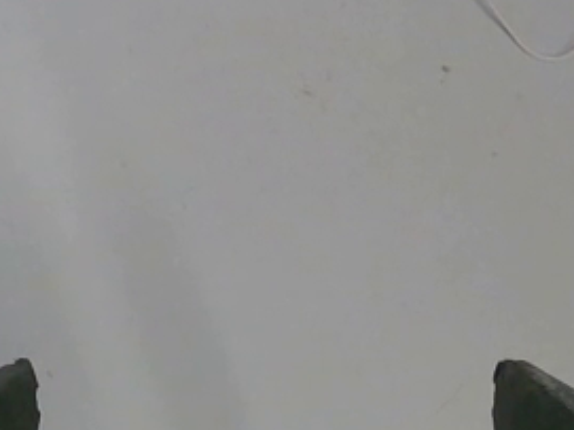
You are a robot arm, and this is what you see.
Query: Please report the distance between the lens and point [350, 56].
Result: about 388 mm
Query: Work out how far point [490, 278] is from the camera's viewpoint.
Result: about 378 mm
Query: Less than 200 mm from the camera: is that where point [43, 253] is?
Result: nope
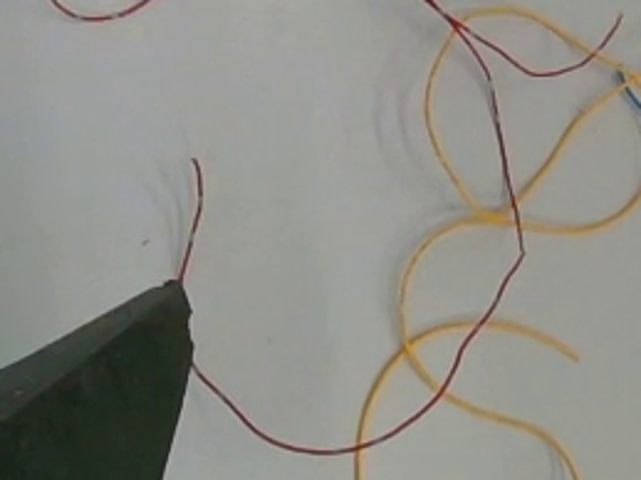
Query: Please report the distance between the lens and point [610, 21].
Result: about 420 mm
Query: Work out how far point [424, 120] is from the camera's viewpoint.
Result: about 390 mm
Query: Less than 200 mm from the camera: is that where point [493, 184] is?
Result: nope
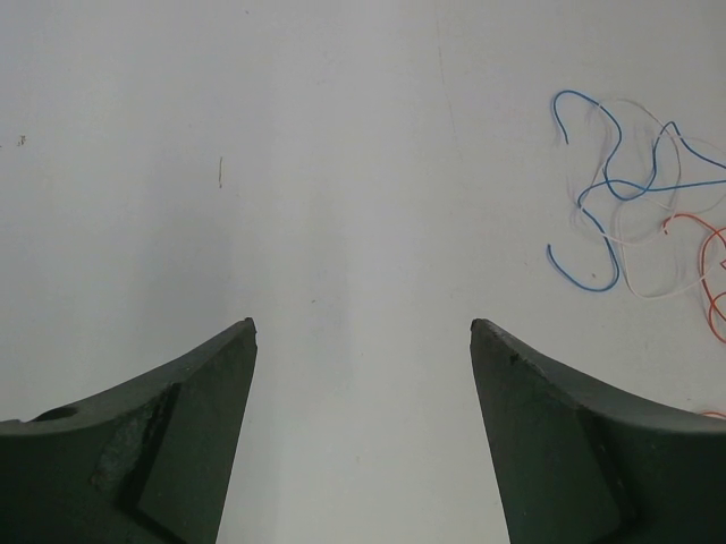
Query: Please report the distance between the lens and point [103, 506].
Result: about 65 mm
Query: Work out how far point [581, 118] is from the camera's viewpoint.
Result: about 430 mm
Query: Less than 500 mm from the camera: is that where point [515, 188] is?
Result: yep
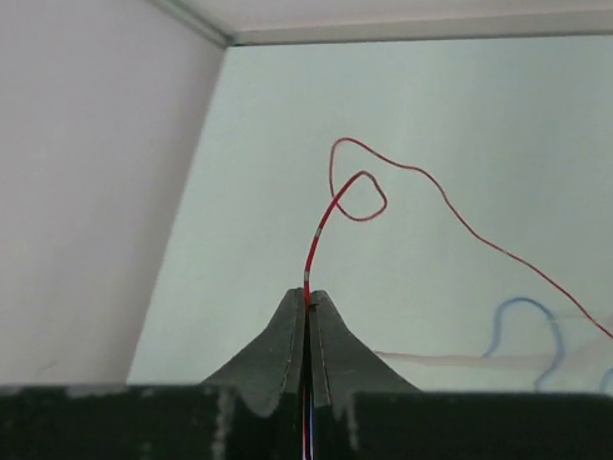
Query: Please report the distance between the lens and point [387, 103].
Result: about 613 mm
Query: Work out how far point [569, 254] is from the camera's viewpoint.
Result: about 451 mm
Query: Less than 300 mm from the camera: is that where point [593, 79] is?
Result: nope
